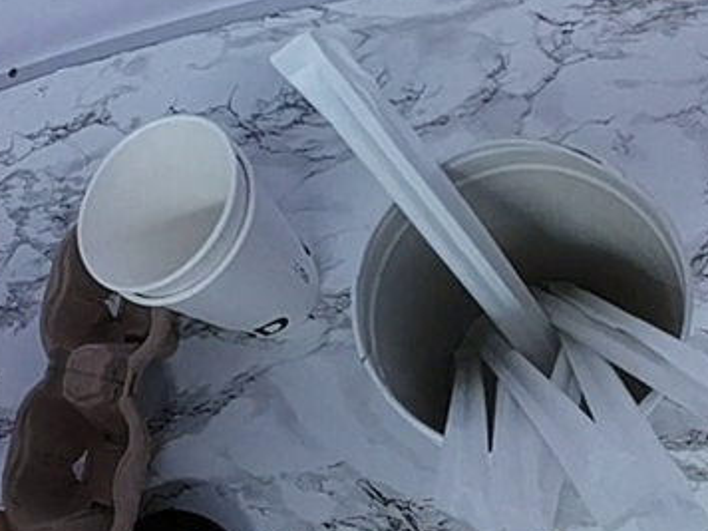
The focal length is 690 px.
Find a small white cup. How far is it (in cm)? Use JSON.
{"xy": [251, 285], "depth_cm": 32.0}
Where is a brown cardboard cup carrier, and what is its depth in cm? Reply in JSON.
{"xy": [82, 430], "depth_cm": 38.8}
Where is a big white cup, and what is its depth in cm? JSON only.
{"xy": [410, 341], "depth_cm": 24.1}
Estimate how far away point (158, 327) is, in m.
0.368
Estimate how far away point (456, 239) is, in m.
0.233
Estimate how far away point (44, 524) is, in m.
0.344
